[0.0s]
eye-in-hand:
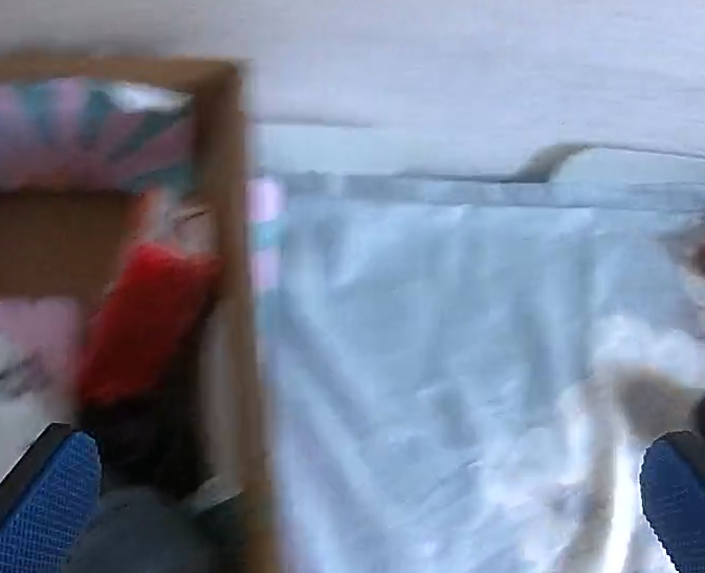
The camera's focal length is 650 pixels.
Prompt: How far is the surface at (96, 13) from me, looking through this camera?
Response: The depth is 26.2 centimeters.

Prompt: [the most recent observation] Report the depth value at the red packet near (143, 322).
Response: The red packet near (143, 322) sits about 24.9 centimeters away.

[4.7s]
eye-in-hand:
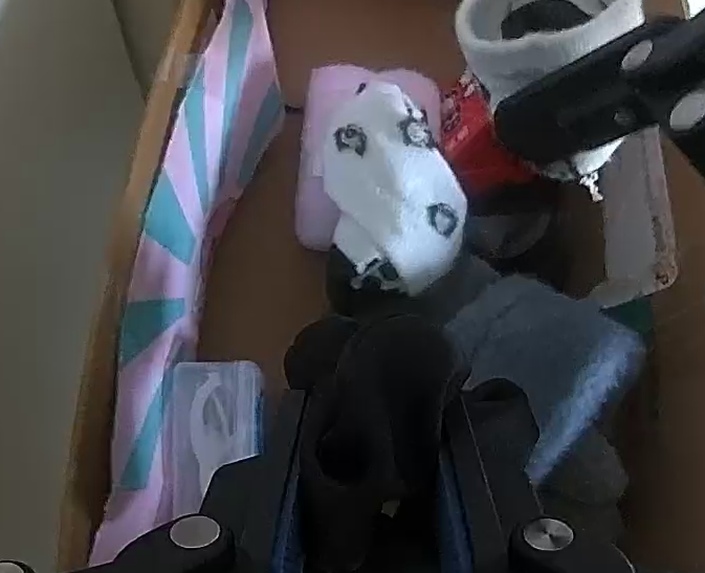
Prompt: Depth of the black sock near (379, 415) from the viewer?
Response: That's 10.5 centimeters.

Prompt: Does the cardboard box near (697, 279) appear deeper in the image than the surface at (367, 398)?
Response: yes

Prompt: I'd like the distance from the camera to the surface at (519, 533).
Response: Approximately 7.9 centimeters.

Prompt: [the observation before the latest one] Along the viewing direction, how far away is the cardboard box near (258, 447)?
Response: 22.6 centimeters from the camera.

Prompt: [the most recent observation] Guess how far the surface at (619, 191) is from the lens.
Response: I'd say 21.9 centimeters.

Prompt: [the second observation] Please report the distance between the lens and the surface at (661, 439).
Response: I'd estimate 18.8 centimeters.

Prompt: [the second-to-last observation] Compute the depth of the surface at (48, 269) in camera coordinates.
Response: About 31.6 centimeters from the camera.

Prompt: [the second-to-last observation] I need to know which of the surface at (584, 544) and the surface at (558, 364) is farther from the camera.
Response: It would be the surface at (558, 364).

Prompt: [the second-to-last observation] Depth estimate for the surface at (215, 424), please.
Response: Approximately 24.7 centimeters.

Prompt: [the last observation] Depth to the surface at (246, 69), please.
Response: That's 22.6 centimeters.

